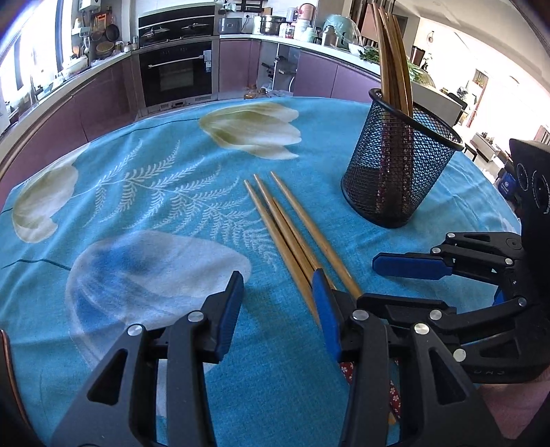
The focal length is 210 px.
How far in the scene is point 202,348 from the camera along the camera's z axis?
63 mm

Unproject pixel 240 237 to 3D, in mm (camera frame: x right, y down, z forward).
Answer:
(-26, 10, 149)

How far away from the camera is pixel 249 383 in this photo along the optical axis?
0.090m

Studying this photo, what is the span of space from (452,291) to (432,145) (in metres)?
0.130

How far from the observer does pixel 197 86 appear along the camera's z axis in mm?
1796

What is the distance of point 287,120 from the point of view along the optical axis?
25.8 centimetres

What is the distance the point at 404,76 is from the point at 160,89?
2355 mm

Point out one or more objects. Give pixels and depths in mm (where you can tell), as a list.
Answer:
- black mesh cup (398, 171)
- oven (177, 74): 1582 mm

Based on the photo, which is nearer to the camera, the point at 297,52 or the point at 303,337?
the point at 303,337

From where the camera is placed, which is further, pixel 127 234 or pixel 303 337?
pixel 127 234

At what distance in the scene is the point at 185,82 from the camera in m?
1.698

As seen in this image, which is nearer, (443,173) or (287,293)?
(287,293)

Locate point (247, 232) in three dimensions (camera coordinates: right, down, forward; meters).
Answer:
(-0.022, 0.007, 0.152)

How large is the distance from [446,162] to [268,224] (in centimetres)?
14.6

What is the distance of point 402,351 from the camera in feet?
0.198

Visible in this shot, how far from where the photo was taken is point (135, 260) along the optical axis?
4.86 inches

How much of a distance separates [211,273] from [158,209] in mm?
72

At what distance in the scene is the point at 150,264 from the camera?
124 millimetres
